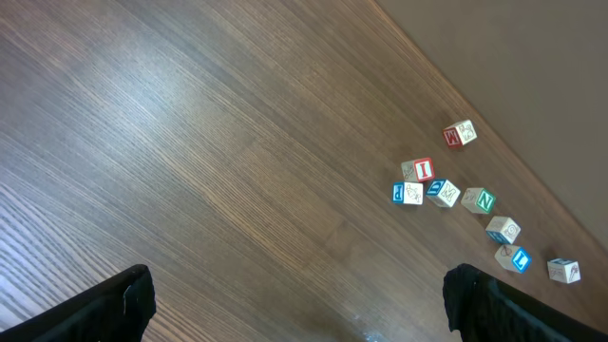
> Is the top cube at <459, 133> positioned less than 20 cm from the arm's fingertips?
no
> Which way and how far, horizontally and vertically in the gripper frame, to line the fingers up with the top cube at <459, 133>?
right: 23.0 cm and down: 7.8 cm
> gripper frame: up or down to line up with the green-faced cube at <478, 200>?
down
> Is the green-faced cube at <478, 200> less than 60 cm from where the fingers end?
yes
